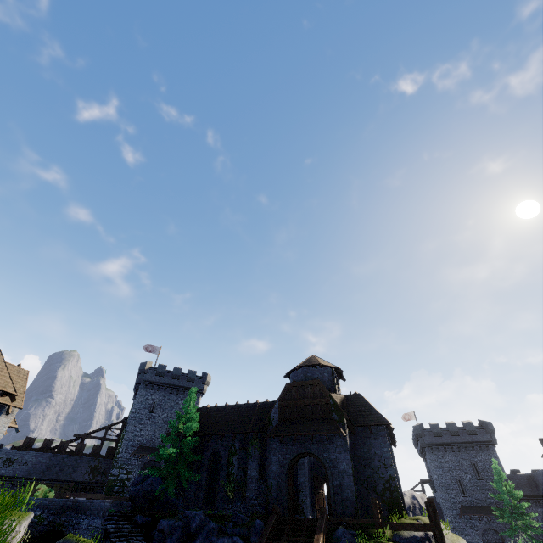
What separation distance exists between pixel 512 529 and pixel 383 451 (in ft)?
90.2

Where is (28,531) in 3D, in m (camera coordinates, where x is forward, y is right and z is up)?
(16.75, -15.00, -16.04)

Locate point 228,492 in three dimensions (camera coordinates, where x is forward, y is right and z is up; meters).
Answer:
(23.05, -3.64, -18.76)

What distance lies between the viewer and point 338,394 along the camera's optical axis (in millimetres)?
26312

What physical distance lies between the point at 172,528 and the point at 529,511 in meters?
52.5

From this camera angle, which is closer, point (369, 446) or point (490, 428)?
point (369, 446)

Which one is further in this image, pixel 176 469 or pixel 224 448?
pixel 224 448

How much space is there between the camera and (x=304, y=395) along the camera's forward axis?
23375 millimetres

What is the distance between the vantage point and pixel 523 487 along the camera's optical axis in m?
40.7

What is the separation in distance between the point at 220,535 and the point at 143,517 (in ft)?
24.5

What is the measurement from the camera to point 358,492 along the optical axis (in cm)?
2038

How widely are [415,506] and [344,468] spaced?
11.6 meters

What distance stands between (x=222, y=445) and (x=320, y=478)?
37.4 ft

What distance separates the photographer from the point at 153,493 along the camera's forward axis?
71.7ft

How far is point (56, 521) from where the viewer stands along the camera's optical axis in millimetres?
17406

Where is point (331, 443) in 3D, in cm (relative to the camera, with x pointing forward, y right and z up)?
(2042, 450, -1292)

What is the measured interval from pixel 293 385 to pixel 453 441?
38.7 m

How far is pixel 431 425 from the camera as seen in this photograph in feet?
152

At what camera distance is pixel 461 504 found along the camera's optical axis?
131 ft

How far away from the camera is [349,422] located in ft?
71.0

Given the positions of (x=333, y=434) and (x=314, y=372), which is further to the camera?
(x=314, y=372)

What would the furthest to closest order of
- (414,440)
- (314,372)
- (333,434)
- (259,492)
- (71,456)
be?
(414,440), (71,456), (314,372), (259,492), (333,434)

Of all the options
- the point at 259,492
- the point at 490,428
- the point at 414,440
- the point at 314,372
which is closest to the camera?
the point at 259,492
